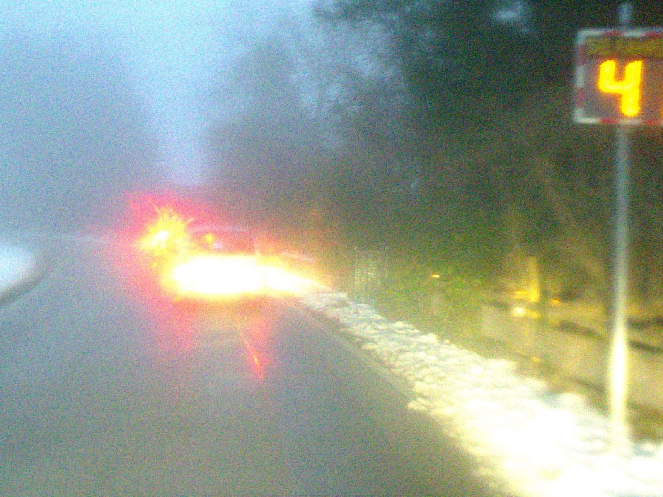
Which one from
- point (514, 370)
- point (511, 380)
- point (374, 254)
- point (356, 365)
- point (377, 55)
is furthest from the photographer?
point (374, 254)

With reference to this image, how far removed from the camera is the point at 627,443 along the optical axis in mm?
8523

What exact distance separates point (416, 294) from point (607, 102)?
12657mm

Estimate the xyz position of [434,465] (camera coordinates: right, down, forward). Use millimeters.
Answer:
(663, 1387, 9134)

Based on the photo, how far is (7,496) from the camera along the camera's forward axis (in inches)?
314

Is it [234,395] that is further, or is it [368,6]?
[368,6]

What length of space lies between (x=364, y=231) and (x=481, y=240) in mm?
11569

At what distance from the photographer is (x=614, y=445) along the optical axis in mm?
9681

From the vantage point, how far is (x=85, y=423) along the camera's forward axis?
429 inches

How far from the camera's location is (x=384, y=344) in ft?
57.1

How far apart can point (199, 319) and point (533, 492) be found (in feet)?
51.0

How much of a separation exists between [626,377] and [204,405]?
142 inches

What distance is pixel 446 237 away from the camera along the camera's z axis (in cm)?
1890

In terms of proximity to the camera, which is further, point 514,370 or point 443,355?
point 443,355

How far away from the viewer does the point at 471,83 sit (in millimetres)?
12756

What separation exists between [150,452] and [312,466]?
1.30 meters

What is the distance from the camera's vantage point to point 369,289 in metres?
26.3

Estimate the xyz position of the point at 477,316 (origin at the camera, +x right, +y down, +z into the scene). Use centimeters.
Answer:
(166, 77, 1613)

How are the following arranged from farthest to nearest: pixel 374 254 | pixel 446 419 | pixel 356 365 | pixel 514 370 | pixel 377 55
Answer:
pixel 374 254 → pixel 377 55 → pixel 356 365 → pixel 514 370 → pixel 446 419

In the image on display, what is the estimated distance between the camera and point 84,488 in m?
8.21

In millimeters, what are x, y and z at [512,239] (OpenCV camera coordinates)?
(1908, -94, 15004)

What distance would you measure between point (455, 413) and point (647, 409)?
6.36 ft
